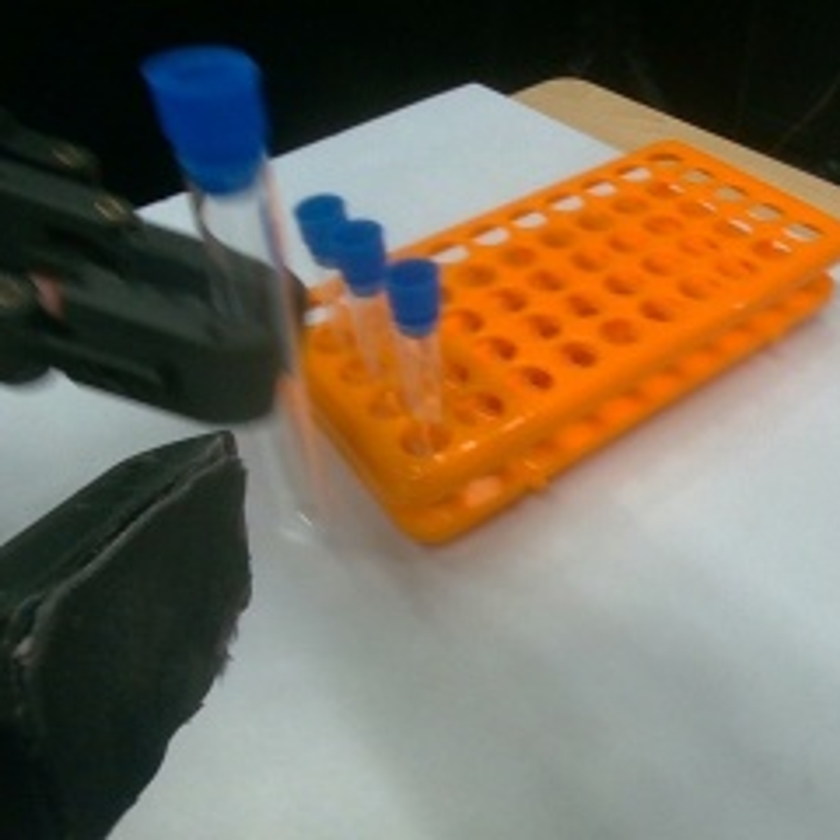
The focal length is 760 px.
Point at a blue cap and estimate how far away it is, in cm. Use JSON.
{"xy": [201, 78], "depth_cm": 11.8}
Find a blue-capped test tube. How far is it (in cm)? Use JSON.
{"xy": [411, 281], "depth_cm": 21.3}
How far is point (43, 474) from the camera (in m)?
0.322
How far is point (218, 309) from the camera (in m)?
0.145
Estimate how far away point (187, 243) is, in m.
0.161
